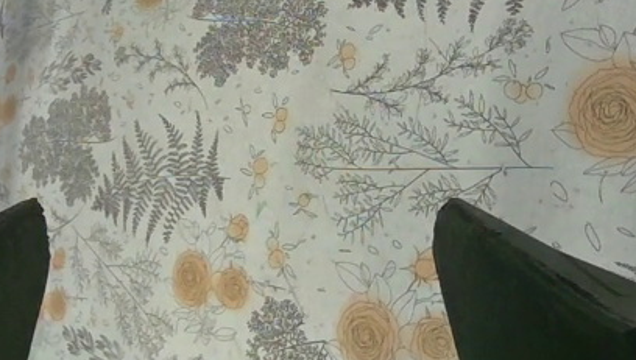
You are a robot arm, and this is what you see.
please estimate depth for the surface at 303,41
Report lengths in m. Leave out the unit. 0.426
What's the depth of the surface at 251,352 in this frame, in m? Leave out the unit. 0.432
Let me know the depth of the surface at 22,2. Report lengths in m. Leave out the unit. 0.666
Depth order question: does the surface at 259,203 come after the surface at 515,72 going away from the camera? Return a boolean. true
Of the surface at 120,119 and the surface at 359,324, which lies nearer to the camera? surface at 359,324
